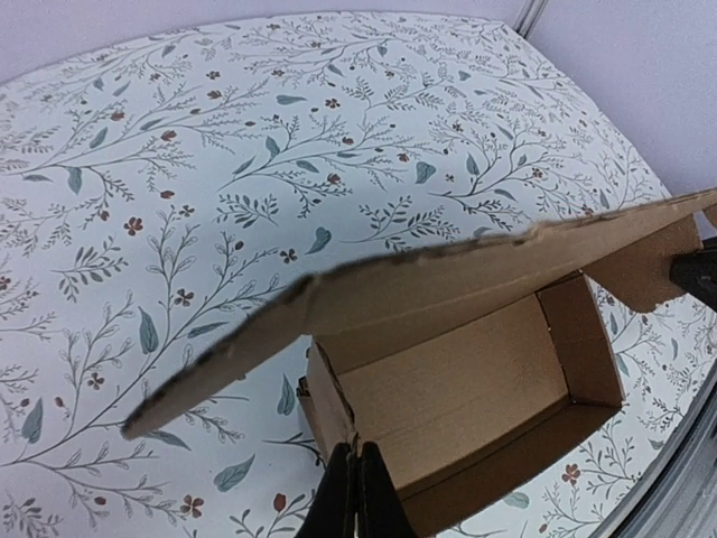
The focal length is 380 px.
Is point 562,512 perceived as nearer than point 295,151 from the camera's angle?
Yes

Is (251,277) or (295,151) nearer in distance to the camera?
(251,277)

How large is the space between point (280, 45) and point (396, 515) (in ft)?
1.64

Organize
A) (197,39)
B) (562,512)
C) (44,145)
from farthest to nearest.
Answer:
1. (197,39)
2. (44,145)
3. (562,512)

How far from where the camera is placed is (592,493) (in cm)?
22.7

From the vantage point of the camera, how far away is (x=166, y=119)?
33.0 centimetres

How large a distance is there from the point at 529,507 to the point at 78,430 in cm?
31.5

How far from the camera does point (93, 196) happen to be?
0.27 meters

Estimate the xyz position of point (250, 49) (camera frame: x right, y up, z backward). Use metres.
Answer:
(-0.131, 0.266, -0.414)

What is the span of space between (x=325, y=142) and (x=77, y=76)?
0.33 m

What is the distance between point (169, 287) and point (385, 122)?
26.7cm

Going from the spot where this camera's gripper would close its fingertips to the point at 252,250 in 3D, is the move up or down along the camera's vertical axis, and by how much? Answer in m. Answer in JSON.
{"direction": "up", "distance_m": 0.062}

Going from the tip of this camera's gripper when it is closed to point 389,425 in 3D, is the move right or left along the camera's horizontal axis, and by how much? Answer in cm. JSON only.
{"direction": "right", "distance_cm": 1.9}

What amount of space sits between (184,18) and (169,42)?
0.05 m

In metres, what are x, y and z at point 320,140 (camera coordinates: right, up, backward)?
(-0.033, 0.117, -0.351)

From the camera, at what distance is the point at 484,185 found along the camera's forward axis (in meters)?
0.36

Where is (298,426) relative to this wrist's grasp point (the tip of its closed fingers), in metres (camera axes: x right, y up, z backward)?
(-0.036, -0.050, -0.132)

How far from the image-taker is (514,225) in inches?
13.65

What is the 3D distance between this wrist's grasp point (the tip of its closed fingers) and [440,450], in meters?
0.14

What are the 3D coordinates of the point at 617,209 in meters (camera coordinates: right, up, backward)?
(0.337, 0.070, -0.408)

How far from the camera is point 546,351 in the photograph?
23.9 centimetres

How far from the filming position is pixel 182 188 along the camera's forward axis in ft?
0.96

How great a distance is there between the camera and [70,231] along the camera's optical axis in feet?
0.83

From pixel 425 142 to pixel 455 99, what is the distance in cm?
11.2

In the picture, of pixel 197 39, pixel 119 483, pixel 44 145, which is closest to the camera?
pixel 119 483

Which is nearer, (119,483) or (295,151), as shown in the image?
(119,483)

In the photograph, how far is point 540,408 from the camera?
0.743 feet
